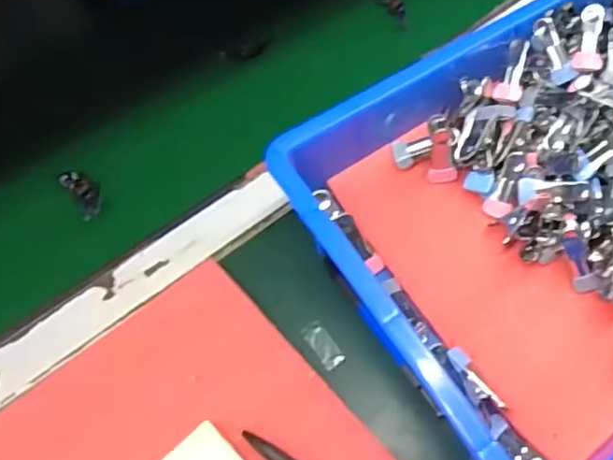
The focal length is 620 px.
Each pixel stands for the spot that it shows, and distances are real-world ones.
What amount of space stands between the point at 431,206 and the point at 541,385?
0.500 ft

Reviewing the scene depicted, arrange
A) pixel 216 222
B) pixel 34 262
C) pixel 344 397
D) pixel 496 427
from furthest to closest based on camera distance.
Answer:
pixel 34 262 > pixel 216 222 > pixel 344 397 > pixel 496 427

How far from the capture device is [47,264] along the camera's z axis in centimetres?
65.6

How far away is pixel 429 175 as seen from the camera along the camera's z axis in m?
0.462

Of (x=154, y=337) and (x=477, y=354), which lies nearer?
(x=477, y=354)

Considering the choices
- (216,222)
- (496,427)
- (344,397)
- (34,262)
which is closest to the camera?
(496,427)

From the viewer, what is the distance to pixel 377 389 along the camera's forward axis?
1.439 feet

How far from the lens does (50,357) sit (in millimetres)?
459

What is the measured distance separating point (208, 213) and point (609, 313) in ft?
0.996

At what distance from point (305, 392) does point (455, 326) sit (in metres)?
0.109

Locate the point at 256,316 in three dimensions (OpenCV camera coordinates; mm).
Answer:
(-29, 59, 445)

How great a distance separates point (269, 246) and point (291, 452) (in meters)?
0.149

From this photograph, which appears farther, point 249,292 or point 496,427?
point 249,292

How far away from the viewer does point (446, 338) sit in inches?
16.53

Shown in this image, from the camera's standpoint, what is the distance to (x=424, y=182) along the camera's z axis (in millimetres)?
463

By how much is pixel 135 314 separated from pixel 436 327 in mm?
208

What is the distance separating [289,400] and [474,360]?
4.88 inches

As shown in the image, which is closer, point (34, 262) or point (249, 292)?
point (249, 292)

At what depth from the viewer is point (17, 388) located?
0.456m

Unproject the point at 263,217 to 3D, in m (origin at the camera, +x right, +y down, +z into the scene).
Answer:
(-0.027, -0.010, 0.489)

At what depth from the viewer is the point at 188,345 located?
0.445 meters

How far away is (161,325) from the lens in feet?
1.500

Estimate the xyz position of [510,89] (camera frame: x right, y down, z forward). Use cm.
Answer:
(15.8, -10.8, 45.1)
